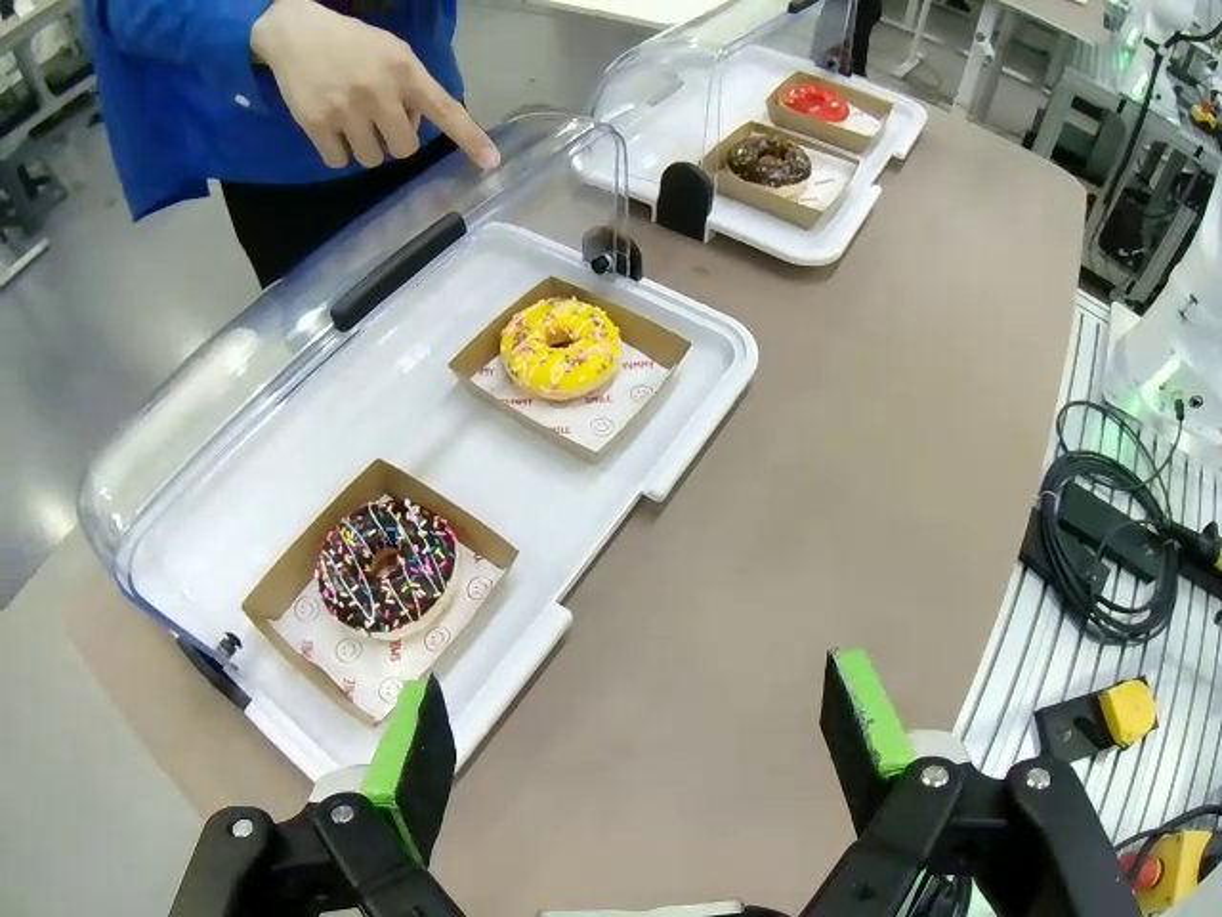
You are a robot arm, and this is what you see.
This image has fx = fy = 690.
width of the yellow donut at (562, 344) in scene: 9.2 cm
the cardboard box at (583, 425) vs the chocolate sprinkle donut at (766, 161) farther: the chocolate sprinkle donut
the sprinkled donut at (384, 572) → the cardboard box at (583, 425) length: 18.8 cm
